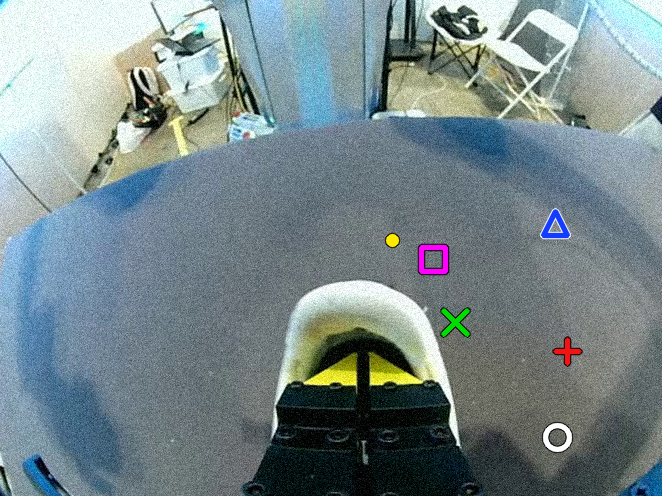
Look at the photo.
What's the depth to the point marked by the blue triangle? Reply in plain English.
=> Roughly 0.210 m.
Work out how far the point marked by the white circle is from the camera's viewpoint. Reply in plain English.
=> The camera is 0.123 m from the point marked by the white circle.
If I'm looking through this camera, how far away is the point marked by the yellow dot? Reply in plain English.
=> 0.222 m from the camera.
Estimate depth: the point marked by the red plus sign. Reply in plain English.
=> It's 0.154 m away.
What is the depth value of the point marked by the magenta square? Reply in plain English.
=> Around 0.210 m.
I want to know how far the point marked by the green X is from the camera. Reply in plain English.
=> It's 0.184 m away.
